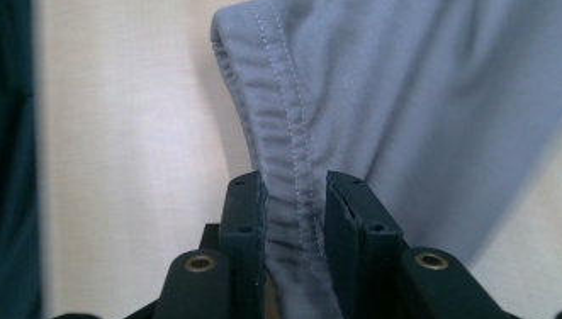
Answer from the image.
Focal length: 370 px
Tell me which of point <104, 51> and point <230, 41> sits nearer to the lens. Closer: point <230, 41>
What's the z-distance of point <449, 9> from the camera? About 6.4 in.
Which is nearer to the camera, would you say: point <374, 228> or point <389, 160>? It's point <374, 228>.
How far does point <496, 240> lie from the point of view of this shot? Around 4.5 in.
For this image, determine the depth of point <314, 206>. Looks like 4.1 in.
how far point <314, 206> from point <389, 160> Close to 1.4 in.
